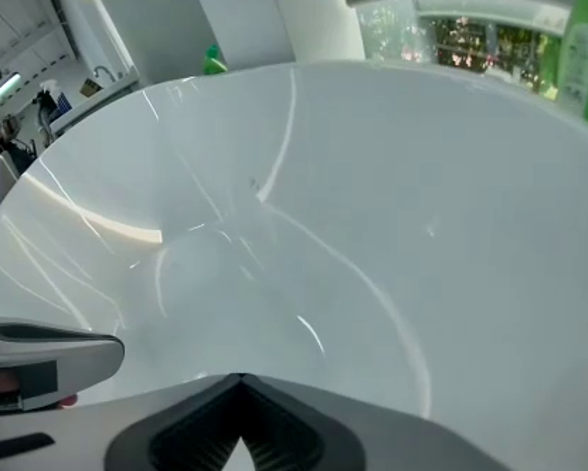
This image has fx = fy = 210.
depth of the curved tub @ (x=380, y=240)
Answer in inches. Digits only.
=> 9.4
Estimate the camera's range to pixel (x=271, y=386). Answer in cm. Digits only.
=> 7.9
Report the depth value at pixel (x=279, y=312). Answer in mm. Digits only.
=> 416
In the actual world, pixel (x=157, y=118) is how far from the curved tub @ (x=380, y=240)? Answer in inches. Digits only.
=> 29.5
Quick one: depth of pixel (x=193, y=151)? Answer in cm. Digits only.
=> 57.0
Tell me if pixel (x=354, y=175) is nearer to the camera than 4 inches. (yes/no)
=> No.
